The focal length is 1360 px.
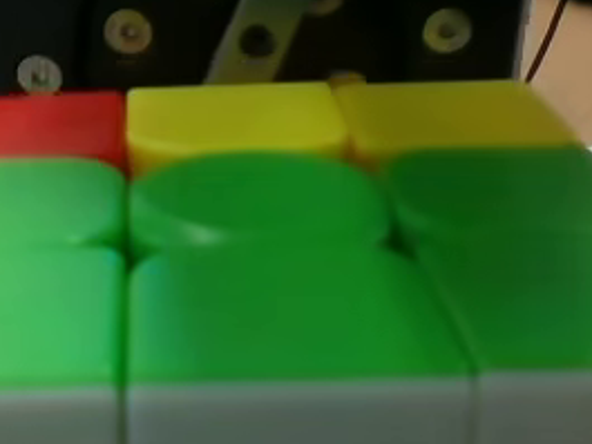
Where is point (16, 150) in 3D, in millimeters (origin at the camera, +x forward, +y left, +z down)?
(105, 22, -6)

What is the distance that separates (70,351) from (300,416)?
0.043ft

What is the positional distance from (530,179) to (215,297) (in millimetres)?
29

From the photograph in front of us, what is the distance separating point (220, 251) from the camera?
0.287ft

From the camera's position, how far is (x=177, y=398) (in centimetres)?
7.2

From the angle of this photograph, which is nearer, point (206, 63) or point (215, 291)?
point (215, 291)

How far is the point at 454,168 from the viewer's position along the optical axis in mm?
101

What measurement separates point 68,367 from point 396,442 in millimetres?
18

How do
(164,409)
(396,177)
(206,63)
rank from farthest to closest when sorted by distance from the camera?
(206,63) → (396,177) → (164,409)

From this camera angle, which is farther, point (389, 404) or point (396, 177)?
point (396, 177)

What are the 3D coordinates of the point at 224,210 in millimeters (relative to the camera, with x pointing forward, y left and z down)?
(93, 5, -1)

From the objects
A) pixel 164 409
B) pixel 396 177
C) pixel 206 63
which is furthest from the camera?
pixel 206 63

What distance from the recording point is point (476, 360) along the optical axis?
0.07m

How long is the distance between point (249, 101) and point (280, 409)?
49 millimetres

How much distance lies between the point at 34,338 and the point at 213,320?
0.01 meters

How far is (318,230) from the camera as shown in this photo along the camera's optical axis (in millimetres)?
91

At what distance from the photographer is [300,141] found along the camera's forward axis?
4.24 inches

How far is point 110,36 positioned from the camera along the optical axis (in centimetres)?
14.1

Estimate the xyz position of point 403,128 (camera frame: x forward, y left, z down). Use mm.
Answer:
(110, -9, -8)

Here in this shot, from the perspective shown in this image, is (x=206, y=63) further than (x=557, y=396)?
Yes

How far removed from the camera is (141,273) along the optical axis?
0.08 metres

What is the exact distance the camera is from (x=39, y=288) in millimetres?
82

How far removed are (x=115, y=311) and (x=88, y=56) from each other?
0.07m
